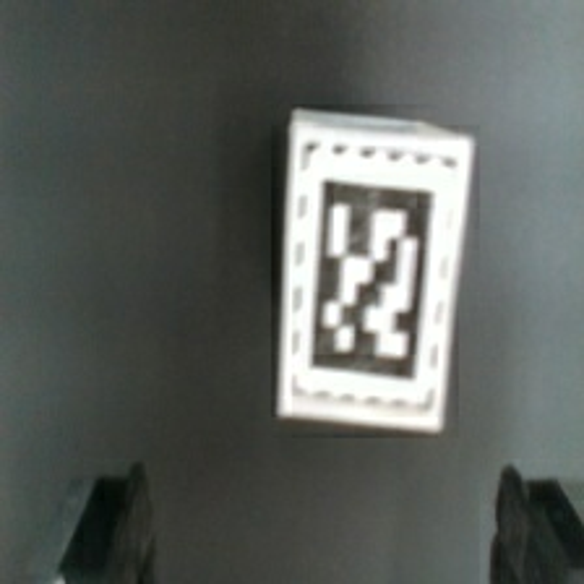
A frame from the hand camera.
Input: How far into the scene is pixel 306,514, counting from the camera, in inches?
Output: 4.6 inches or so.
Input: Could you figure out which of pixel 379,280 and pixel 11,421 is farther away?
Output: The more distant is pixel 11,421.
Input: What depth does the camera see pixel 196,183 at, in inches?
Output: Pixel 196,183 sits about 4.0 inches away.
